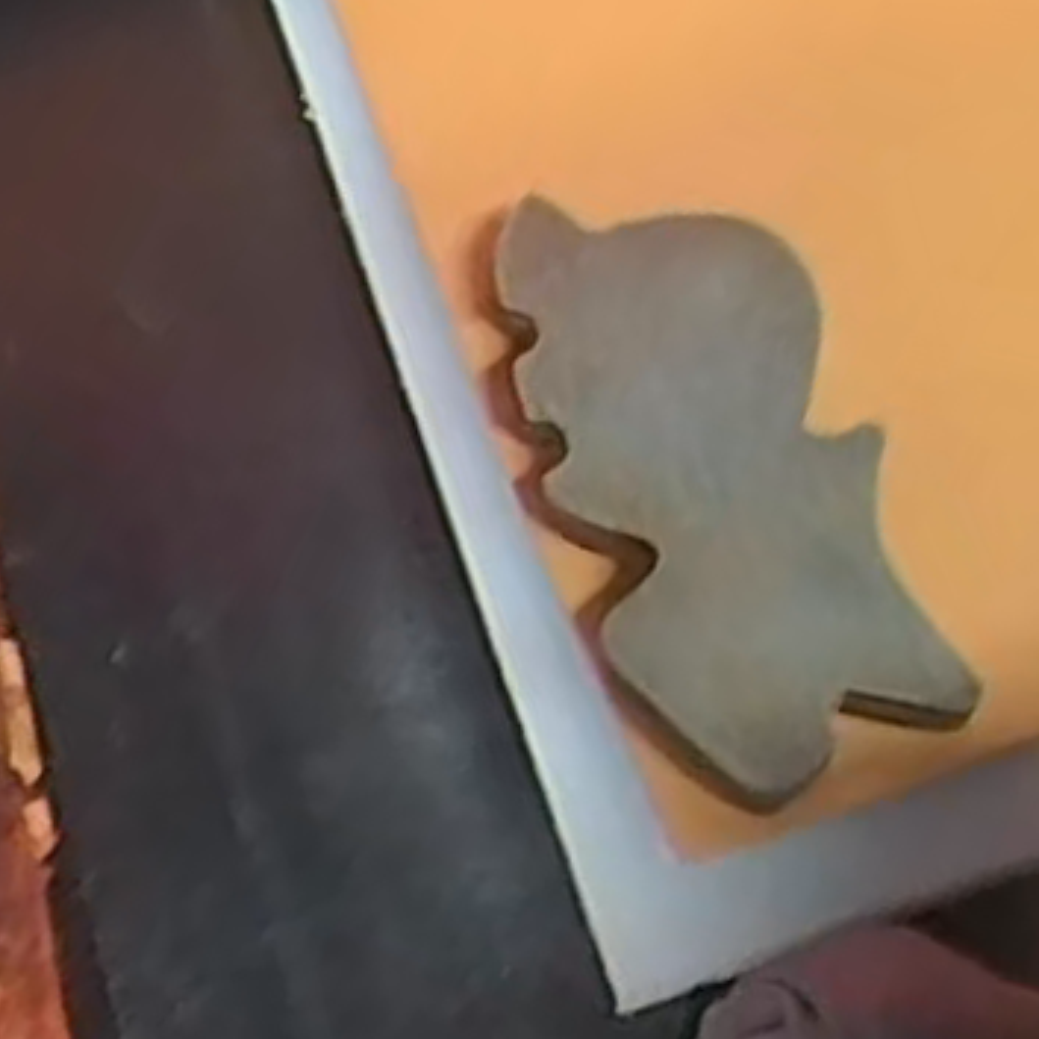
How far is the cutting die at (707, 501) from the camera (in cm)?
59.0
